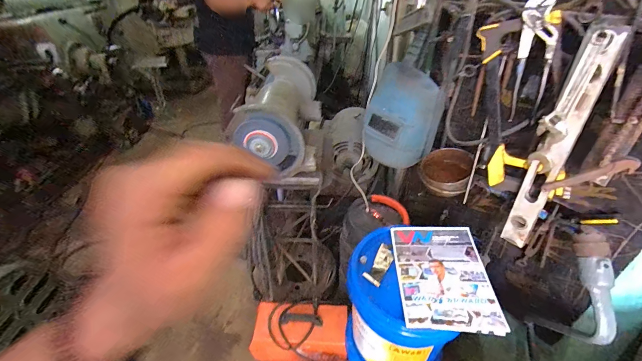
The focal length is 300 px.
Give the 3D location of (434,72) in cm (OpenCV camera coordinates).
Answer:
(31.2, -29.7, 82.3)

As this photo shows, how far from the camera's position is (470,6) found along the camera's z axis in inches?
27.30

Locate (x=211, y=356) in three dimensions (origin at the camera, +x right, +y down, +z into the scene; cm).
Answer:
(-52.2, 83.9, 141.9)

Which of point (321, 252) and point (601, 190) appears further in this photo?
point (321, 252)

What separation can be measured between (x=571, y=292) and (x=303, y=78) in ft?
3.382

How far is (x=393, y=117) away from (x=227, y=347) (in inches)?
51.83

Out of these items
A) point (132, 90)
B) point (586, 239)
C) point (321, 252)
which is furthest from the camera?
point (132, 90)

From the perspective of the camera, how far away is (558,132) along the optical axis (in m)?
0.568

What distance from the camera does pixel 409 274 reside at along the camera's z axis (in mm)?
753

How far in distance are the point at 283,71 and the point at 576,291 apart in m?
1.071

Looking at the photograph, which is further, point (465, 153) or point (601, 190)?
point (465, 153)

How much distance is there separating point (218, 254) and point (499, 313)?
0.723 meters

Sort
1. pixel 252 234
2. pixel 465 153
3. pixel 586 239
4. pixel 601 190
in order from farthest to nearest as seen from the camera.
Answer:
pixel 252 234, pixel 465 153, pixel 601 190, pixel 586 239

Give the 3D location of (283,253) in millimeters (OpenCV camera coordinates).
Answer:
(-191, 370, 1516)

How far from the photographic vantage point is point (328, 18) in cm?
236.1

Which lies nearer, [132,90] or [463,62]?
[463,62]

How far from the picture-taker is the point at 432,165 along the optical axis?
0.932 m

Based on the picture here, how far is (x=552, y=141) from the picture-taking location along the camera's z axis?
0.597 m

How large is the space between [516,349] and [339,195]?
0.892 meters

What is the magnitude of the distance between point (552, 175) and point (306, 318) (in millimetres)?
987

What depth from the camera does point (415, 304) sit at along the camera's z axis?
68.8 centimetres

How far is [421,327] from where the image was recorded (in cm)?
65.5

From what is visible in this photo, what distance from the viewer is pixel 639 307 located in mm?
793
